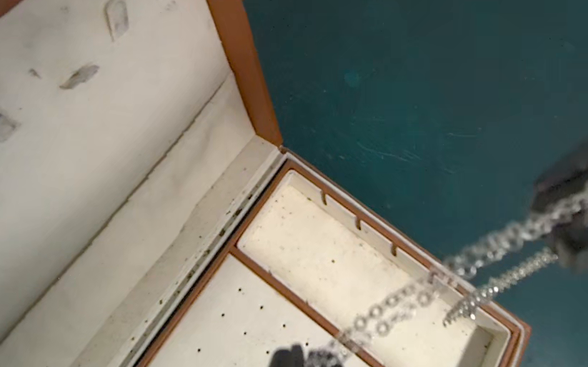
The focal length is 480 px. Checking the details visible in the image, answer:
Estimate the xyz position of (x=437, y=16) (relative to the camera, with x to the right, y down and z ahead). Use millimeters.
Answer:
(131, -144, 420)

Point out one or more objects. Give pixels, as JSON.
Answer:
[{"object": "silvery jewelry chain", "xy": [496, 246]}]

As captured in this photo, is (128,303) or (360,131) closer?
(128,303)

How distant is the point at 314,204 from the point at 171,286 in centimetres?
9.2

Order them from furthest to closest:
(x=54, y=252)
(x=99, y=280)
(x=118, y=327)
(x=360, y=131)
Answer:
(x=360, y=131) → (x=118, y=327) → (x=99, y=280) → (x=54, y=252)

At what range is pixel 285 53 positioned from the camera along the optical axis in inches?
15.45

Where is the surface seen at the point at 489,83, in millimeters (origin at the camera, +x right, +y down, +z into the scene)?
(167, -81, 399)

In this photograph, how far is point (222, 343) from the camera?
0.258m

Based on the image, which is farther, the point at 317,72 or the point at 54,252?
the point at 317,72

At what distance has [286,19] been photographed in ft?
1.325

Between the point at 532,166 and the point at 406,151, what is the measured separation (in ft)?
0.332

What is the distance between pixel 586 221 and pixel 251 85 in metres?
0.198

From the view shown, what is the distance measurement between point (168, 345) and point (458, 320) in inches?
6.23

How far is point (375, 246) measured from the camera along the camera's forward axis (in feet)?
0.962

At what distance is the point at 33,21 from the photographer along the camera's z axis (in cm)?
15.2

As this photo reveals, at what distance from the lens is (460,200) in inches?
14.20

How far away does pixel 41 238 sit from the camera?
19.9cm

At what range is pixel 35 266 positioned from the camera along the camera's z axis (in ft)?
0.670
